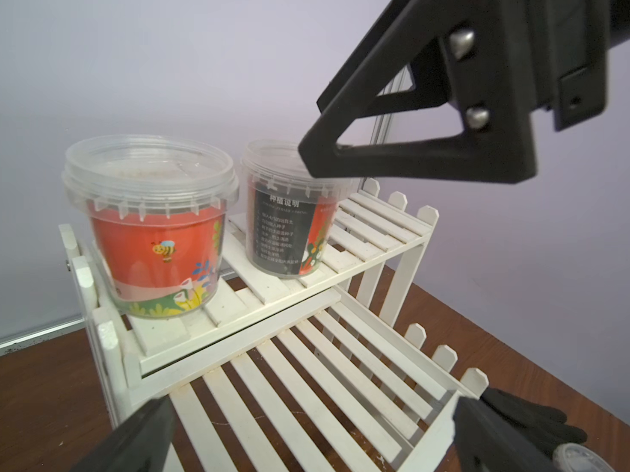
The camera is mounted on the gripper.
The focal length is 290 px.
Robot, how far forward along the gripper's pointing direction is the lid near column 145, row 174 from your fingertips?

The fingertips would draw level with the lid near column 145, row 174 after a forward move of 5.0 cm.

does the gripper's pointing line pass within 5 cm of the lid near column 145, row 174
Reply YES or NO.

NO.

